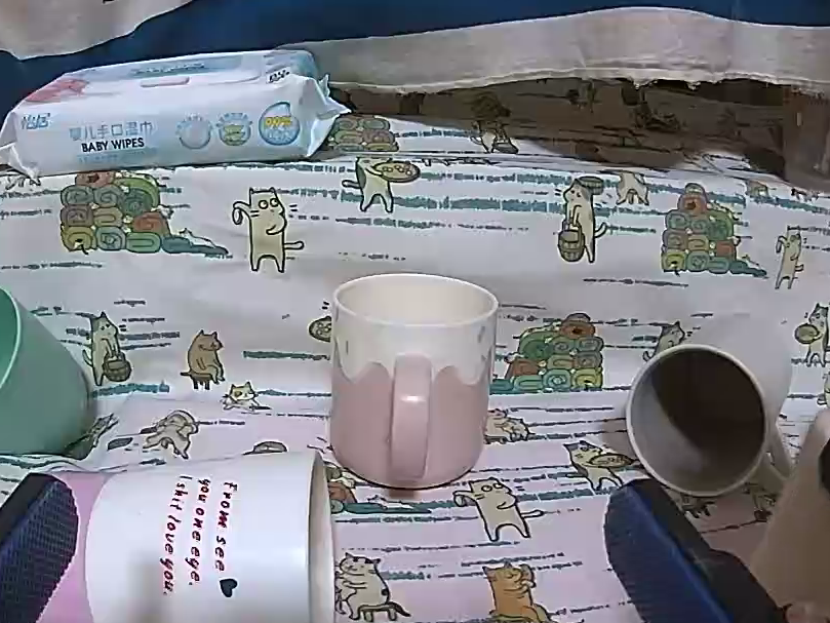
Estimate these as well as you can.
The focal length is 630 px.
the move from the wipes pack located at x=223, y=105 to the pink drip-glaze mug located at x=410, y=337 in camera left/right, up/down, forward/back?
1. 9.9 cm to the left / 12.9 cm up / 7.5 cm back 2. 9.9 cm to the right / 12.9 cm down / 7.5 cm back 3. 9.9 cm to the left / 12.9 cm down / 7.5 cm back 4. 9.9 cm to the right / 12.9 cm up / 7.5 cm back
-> 2
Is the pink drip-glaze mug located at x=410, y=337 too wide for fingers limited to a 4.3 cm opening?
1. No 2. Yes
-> 2
